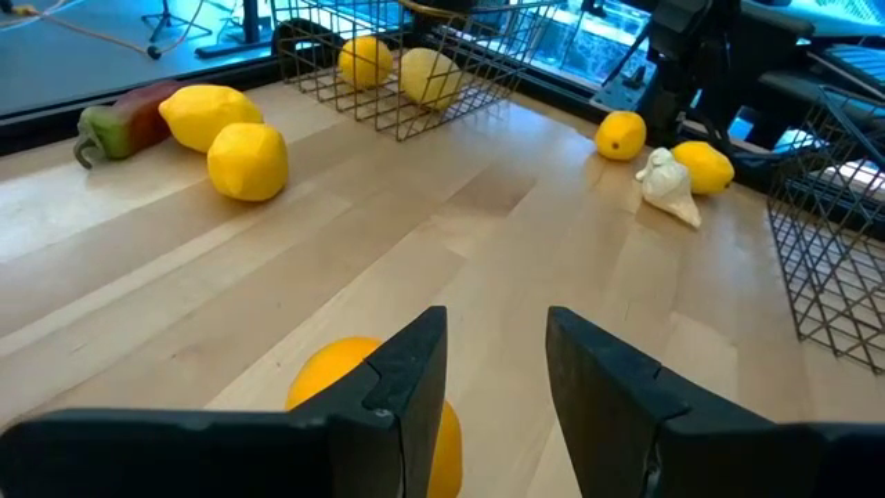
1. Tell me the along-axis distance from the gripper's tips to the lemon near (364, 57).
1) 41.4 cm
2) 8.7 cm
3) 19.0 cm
1)
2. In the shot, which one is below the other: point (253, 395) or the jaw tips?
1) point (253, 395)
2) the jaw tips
1)
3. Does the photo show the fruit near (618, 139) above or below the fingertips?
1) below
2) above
2)
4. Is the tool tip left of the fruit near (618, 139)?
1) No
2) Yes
2)
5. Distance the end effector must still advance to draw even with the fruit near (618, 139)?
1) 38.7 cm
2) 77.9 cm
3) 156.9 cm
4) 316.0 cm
1)
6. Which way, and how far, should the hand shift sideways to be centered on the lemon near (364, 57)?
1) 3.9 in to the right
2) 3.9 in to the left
2)
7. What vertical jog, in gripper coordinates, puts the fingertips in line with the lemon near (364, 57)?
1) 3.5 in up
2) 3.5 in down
1)
